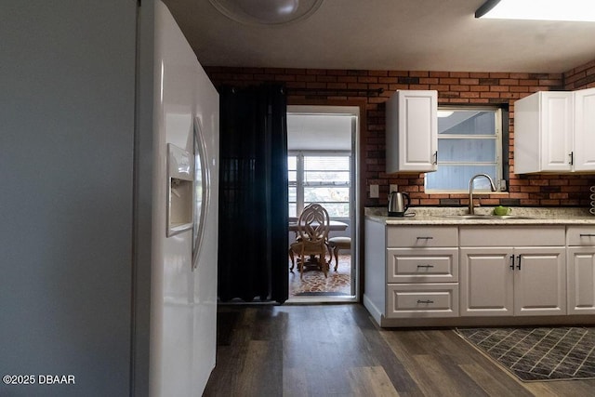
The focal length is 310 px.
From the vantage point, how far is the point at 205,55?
2730 millimetres

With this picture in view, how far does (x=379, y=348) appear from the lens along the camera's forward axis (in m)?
2.09

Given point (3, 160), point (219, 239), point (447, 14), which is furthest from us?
point (219, 239)

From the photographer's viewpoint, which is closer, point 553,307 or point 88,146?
point 88,146

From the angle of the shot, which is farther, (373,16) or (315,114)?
(315,114)

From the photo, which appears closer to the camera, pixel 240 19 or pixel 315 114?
pixel 240 19

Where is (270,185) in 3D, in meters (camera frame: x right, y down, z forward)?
(-0.25, -0.12, 2.85)

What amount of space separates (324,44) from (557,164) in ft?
7.45

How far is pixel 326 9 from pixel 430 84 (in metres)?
1.47

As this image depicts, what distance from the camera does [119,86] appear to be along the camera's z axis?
2.95ft

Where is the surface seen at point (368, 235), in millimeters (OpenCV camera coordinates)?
(667, 349, 2893)

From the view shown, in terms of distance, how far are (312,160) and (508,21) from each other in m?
4.57

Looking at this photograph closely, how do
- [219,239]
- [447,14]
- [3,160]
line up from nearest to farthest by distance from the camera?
[3,160] → [447,14] → [219,239]

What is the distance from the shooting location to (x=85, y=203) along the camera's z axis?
888 millimetres

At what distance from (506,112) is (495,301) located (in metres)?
1.86

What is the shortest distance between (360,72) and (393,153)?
35.5 inches

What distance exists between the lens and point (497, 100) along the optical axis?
119 inches

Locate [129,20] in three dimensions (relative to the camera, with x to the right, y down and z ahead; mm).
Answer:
(-486, -514, 893)

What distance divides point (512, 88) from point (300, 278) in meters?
3.16

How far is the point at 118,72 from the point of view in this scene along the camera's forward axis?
90 centimetres

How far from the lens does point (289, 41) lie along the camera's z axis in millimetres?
2480

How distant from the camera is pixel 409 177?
9.81ft

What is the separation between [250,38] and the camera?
2.46 metres
